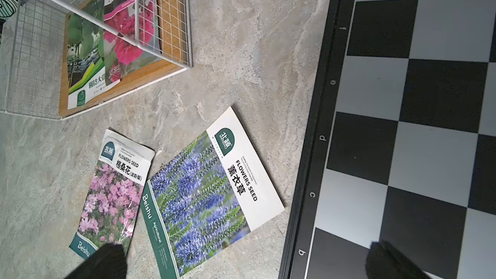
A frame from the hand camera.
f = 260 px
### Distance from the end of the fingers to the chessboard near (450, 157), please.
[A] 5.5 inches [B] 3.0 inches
[A] 5.5 inches

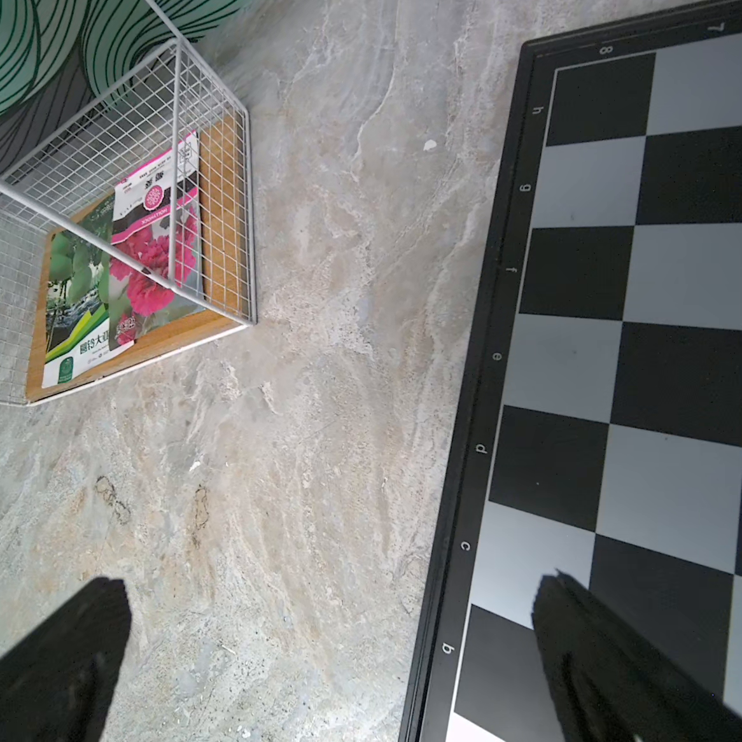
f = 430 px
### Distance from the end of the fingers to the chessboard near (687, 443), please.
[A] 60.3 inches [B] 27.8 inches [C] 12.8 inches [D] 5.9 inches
[D] 5.9 inches

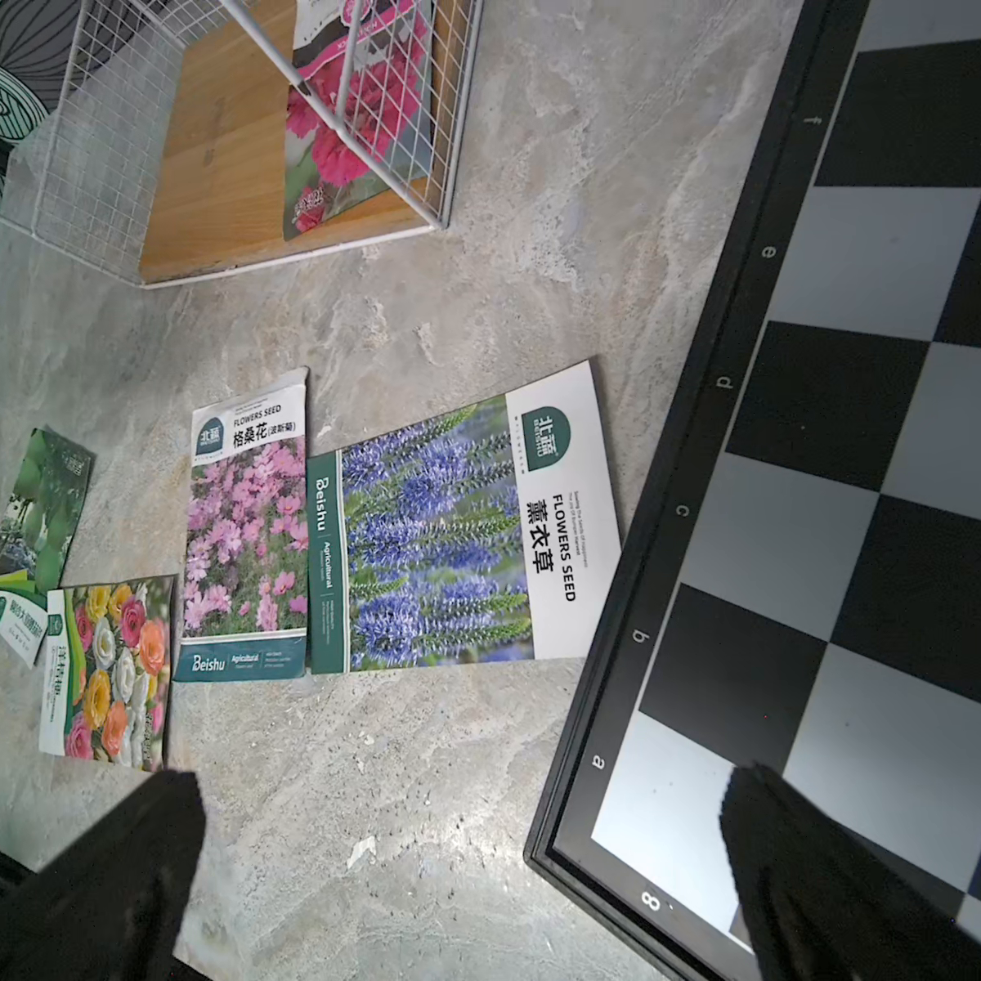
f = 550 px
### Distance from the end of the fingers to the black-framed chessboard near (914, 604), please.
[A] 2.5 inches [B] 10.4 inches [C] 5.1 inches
[C] 5.1 inches

